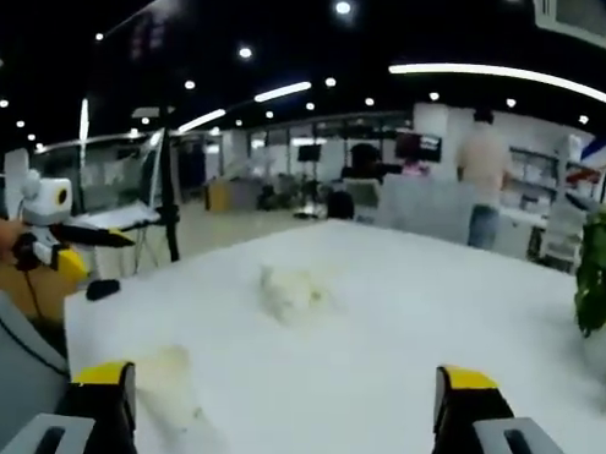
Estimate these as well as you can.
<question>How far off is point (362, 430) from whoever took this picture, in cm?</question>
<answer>The depth is 21.6 cm.</answer>
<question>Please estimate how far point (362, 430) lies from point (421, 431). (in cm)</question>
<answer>Straight line: 7.2 cm.</answer>
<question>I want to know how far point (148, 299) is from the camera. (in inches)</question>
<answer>The camera is 19.0 in from point (148, 299).</answer>
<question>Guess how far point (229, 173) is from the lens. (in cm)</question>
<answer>Looks like 594.0 cm.</answer>
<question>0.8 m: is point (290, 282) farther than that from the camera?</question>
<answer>no</answer>
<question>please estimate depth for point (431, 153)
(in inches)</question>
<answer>Somewhere near 108.3 in.</answer>
